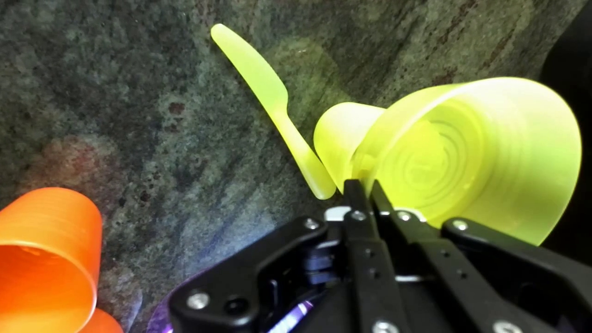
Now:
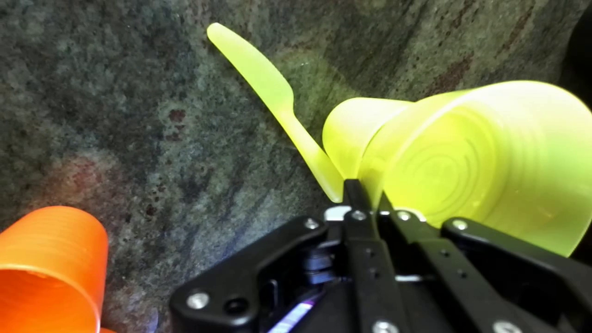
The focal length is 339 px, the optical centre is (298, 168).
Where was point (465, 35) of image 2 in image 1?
[450, 51]
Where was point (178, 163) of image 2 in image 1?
[174, 153]
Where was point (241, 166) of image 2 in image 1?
[233, 160]
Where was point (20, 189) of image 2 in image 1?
[19, 169]
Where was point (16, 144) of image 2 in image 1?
[19, 126]
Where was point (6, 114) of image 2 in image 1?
[11, 96]
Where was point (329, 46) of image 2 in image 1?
[324, 53]
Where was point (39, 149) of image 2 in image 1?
[41, 132]
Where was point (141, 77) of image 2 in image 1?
[145, 69]
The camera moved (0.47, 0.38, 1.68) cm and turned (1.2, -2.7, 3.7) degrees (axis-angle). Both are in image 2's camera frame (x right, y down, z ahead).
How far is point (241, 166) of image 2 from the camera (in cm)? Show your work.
Match in image 1: (233, 160)
Lens distortion: small
With the camera's turn undone = (233, 160) rotated by (-1.2, 2.7, -3.7) degrees = (249, 171)
Disparity in x = 249 − 241 = 8 px, too small to triangulate
Depth by eye ≈ 26.2 cm
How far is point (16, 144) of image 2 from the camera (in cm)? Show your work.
Match in image 1: (19, 126)
Lens distortion: small
With the camera's turn undone = (19, 126) rotated by (-1.2, 2.7, -3.7) degrees = (43, 151)
Disparity in x = 43 − 16 = 27 px
Pixels from centre = 43 − 298 = -255 px
Depth = (focal length × move right − pixels from centre × move ahead) / disparity = (339 × 0.47 − (-255) × 1.68) / 27 = (159.33 − (-428.4)) / 27 = 587.73 / 27 = 21.8 cm
